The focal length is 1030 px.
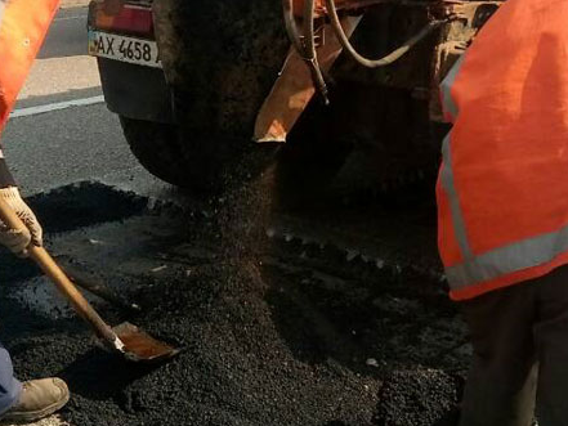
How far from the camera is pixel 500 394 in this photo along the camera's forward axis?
7.77ft

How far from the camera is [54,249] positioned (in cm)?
433

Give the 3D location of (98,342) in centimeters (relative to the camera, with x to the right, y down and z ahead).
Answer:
(-62, 43, 344)

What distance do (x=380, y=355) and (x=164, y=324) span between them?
2.41 feet

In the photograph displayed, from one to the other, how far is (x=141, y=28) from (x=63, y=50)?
5899 millimetres

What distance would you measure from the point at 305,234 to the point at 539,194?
242cm

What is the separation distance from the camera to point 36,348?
341cm

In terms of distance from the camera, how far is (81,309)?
10.3ft

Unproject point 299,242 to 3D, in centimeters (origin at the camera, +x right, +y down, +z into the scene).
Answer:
(6, 12, 439)

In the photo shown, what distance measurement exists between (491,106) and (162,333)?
1682 millimetres

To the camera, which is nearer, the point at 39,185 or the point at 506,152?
the point at 506,152

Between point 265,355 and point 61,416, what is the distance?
67cm

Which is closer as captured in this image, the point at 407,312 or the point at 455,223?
the point at 455,223

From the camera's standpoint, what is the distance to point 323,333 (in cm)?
357

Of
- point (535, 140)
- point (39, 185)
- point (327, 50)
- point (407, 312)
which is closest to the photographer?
point (535, 140)

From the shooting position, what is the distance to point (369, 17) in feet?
11.3

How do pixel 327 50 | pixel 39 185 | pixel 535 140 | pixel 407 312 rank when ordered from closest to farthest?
pixel 535 140 → pixel 327 50 → pixel 407 312 → pixel 39 185

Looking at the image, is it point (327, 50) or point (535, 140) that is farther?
point (327, 50)

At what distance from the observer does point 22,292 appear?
3891mm

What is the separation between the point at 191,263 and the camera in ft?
13.7

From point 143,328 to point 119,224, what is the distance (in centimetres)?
123

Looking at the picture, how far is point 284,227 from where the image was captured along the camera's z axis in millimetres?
4534

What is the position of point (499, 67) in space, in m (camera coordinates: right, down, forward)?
(0.45, -0.31, 2.17)
